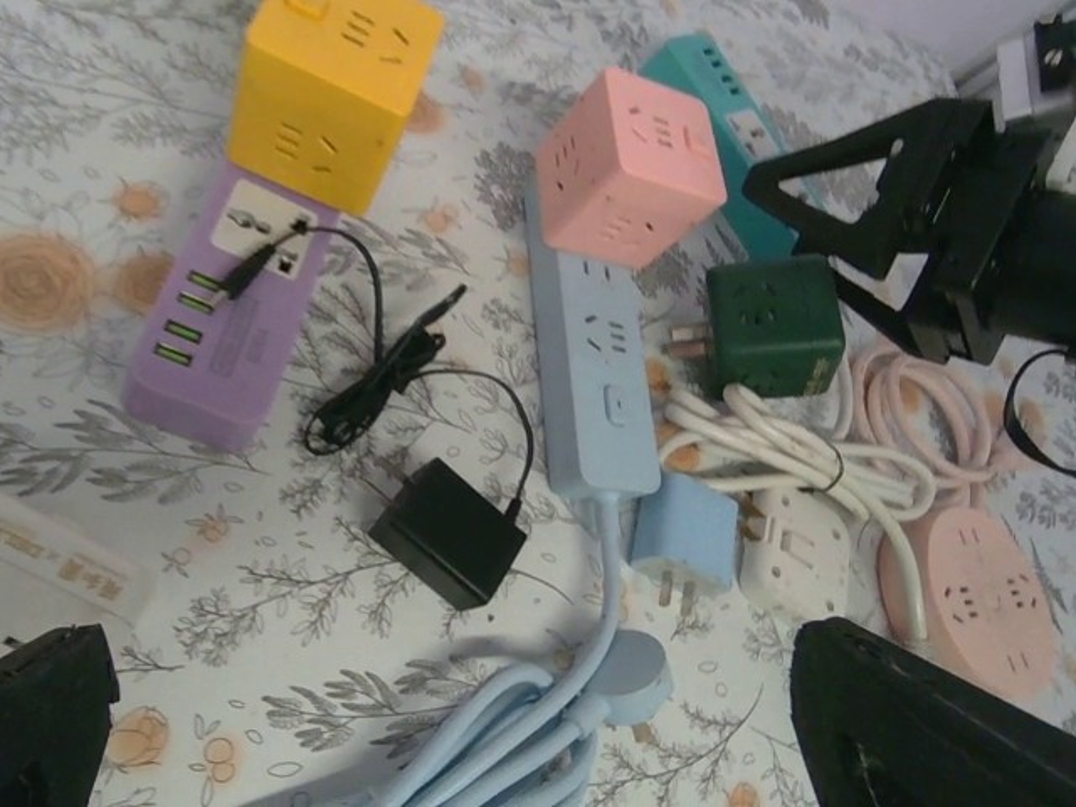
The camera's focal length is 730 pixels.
**Determine the physical width of the pink cube socket at [626, 160]. Use a full sentence.**
Measured across, the pink cube socket at [626, 160] comes to 8.6 cm.

**How much distance separates the camera from the pink cube socket at [626, 160]? Use a full sentence.**
The range from the camera to the pink cube socket at [626, 160] is 29.6 cm.

**please estimate depth for the dark green cube plug at [774, 315]
Use a full sentence.**
The camera is separated from the dark green cube plug at [774, 315] by 34.6 cm.

**How far would I have to move to get from the dark green cube plug at [774, 315] to the light blue power strip at [690, 68] in a straight line? Use a full sentence.**
From the dark green cube plug at [774, 315] to the light blue power strip at [690, 68] it is 19.8 cm.

